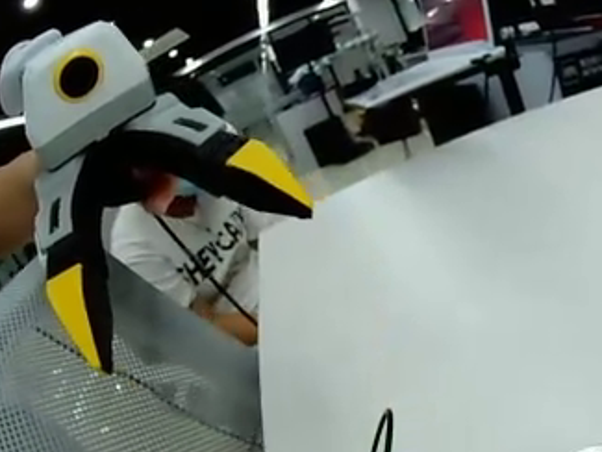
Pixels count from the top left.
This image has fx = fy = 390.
Input: State how much farther from the camera the spot at pixel (375,334) is than the spot at pixel (560,382).
a: 53 millimeters
b: 26 millimeters
c: 108 millimeters
Output: c: 108 millimeters
Input: Next: the spot at pixel (304,269) or the spot at pixel (480,236), which is closer to the camera?
a: the spot at pixel (304,269)
b: the spot at pixel (480,236)
Output: b: the spot at pixel (480,236)
Input: The spot at pixel (137,100) vs the spot at pixel (395,210): is the first one nearer the camera?
a: No
b: Yes
Output: b: Yes
Input: In this picture, how far from the camera is the spot at pixel (476,339)?
a: 46 millimeters
b: 127 millimeters
c: 76 millimeters
d: 210 millimeters
Output: d: 210 millimeters
Input: How far apart, point to point, are the spot at pixel (476,339) and the spot at pixel (137,100)?
a: 353 millimeters
b: 510 millimeters
c: 245 millimeters
d: 735 millimeters
Output: c: 245 millimeters
Input: Say how far the spot at pixel (395,210) is from the spot at pixel (480,236).
a: 134 millimeters
b: 202 millimeters
c: 58 millimeters
d: 88 millimeters
Output: a: 134 millimeters
